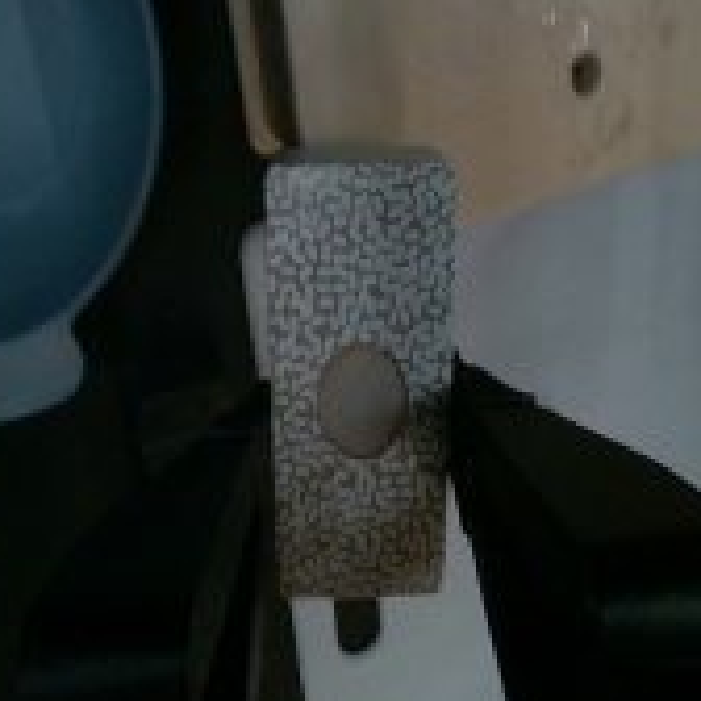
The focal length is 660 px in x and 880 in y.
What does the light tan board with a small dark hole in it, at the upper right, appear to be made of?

Most likely wood

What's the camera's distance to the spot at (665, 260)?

32.0 centimeters, roughly.

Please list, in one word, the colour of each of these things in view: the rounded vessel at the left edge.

Blue

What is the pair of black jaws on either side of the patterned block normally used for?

They are normally used for grasping and holding objects.

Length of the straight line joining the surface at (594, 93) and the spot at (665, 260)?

About 18.1 centimeters.

